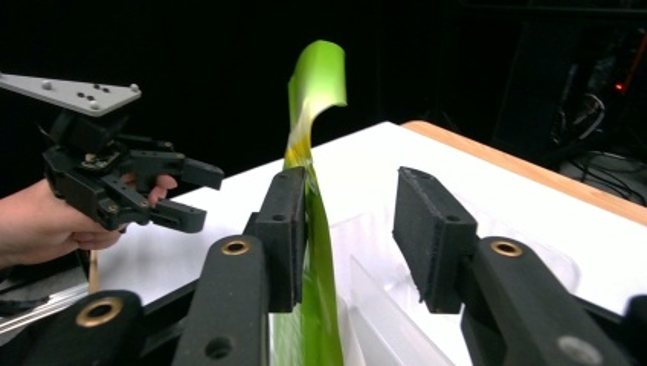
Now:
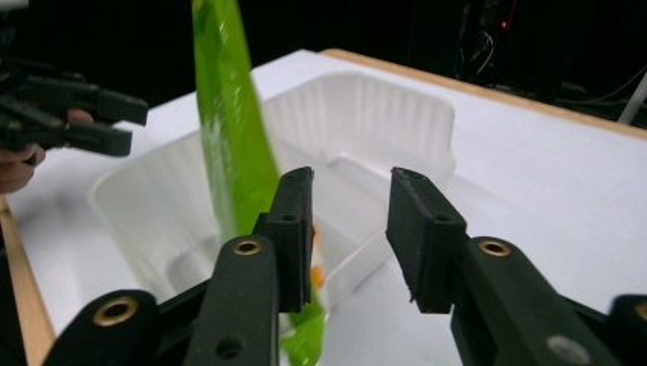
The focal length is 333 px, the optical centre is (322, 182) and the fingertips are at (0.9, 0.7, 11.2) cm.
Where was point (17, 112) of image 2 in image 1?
[118, 192]
